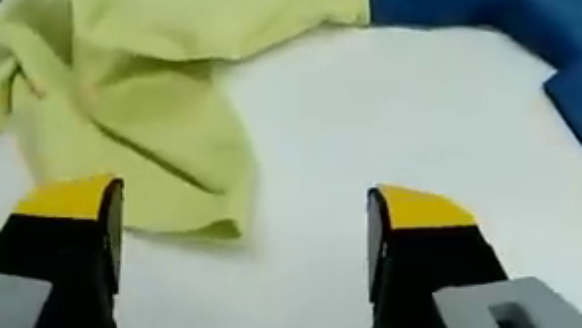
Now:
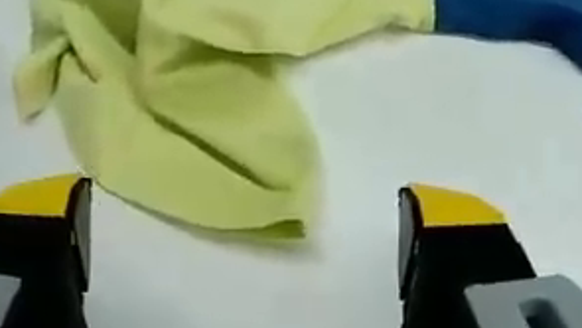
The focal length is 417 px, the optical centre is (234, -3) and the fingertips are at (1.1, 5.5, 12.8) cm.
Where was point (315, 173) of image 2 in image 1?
[249, 174]
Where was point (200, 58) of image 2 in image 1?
[142, 69]
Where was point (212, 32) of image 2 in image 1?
[149, 44]
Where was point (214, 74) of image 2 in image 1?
[154, 84]
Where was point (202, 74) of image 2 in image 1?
[142, 85]
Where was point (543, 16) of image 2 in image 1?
[484, 0]
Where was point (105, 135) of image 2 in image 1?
[55, 150]
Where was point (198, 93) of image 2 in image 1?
[138, 104]
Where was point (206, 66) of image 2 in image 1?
[148, 77]
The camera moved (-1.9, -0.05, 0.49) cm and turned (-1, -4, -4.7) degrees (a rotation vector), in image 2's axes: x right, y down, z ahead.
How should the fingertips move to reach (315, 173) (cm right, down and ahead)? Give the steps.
In image 1: (249, 174)
Lens distortion: too large to triangulate
Depth by eye ~ 15.1 cm
Right of the camera ~ 3.2 cm
Down from the camera ~ 6.9 cm
Offset = (right, down, depth) - fingertips = (3.2, 6.9, 15.1) - (1.1, 5.5, 12.8) = (2.1, 1.4, 2.3) cm
Would the fingertips close on that exact spot? no
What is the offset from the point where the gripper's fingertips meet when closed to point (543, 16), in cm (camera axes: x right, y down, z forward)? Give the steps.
In image 1: (484, 0)
Lens distortion: too large to triangulate
Depth by eye ~ 16.4 cm
Right of the camera ~ 15.2 cm
Down from the camera ~ 0.9 cm
Offset = (right, down, depth) - fingertips = (15.2, 0.9, 16.4) - (1.1, 5.5, 12.8) = (14.1, -4.6, 3.6) cm
Would the fingertips close on that exact spot? no
